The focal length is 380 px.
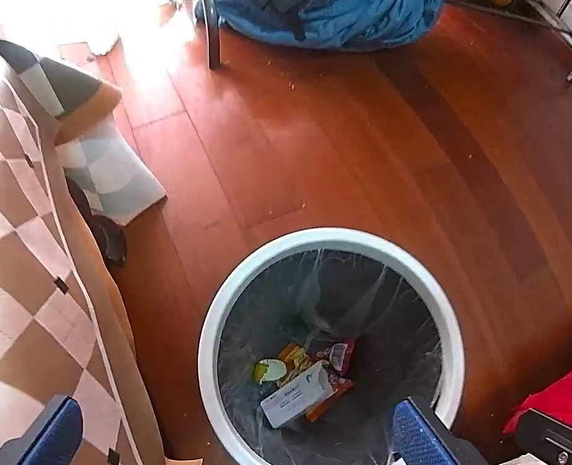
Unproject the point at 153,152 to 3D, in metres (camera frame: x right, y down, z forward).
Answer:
(-0.248, -0.160, 0.691)

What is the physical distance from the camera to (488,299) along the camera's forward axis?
2.109 feet

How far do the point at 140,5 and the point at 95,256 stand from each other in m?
0.889

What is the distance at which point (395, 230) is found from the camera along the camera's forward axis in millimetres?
675

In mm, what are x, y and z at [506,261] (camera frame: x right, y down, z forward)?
(451, 42, 682)

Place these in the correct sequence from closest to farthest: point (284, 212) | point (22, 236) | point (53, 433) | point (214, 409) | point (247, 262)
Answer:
point (53, 433) → point (22, 236) → point (214, 409) → point (247, 262) → point (284, 212)

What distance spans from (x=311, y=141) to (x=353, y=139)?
0.088 metres

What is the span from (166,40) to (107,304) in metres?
0.799

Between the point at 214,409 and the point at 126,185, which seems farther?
the point at 126,185

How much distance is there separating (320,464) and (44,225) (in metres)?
0.328

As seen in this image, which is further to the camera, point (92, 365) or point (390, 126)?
point (390, 126)

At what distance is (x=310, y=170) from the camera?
70.6 cm

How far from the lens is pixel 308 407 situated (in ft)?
1.536

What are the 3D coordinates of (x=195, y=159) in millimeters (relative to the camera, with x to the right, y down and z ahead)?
(-165, -139, 691)

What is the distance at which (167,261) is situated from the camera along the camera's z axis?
1.975 ft

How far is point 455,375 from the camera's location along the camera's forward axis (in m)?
0.310

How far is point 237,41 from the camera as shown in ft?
2.798

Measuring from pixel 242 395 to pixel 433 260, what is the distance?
0.419m

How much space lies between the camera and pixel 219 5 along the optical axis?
0.719m

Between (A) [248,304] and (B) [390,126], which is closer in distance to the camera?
(A) [248,304]

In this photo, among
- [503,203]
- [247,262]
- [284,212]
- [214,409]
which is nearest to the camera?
[214,409]

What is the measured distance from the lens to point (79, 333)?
0.690 ft

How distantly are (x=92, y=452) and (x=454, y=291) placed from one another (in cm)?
63.3
